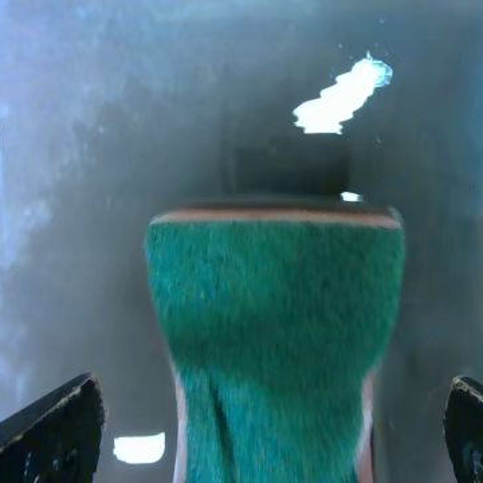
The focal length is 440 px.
I want to know the distance between the gripper fingertips and the green sponge at (274, 281). Answer: 1.1 inches
